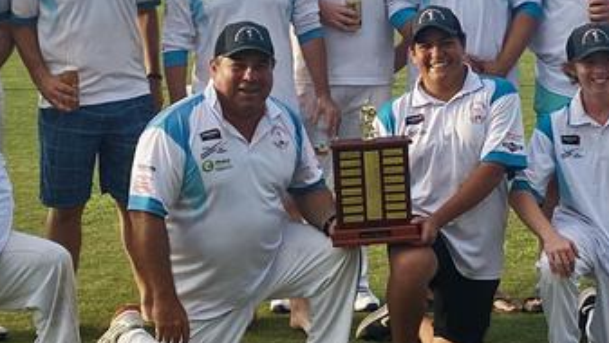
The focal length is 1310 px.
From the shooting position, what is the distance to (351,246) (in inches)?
213

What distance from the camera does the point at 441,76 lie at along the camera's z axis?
5621 millimetres

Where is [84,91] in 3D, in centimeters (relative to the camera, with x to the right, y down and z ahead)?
(-104, -38, 630)

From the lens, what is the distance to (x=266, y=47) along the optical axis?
524 centimetres

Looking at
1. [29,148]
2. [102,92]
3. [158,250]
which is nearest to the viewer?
[158,250]

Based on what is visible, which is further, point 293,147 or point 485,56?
point 485,56

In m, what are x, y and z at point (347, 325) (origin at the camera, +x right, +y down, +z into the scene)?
(0.18, 0.64, 5.48)

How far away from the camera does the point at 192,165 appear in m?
5.31

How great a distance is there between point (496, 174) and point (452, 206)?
24 cm

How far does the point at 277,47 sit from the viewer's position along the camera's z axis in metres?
6.30

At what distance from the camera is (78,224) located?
6608 millimetres

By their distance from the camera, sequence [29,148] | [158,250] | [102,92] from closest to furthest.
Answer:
[158,250] < [102,92] < [29,148]

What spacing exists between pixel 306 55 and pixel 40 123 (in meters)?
1.33

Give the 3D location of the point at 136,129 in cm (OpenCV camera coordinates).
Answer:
(-81, -21, 643)

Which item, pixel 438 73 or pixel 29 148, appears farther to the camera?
pixel 29 148

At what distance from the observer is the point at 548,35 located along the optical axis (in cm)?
667

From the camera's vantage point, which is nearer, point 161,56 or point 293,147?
point 293,147

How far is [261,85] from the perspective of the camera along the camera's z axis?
17.3 ft

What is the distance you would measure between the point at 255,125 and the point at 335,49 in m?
1.41

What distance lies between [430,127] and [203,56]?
4.29 feet

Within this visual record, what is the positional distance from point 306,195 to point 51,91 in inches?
55.4

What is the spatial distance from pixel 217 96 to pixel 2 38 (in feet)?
5.13

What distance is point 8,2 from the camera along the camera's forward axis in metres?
6.41
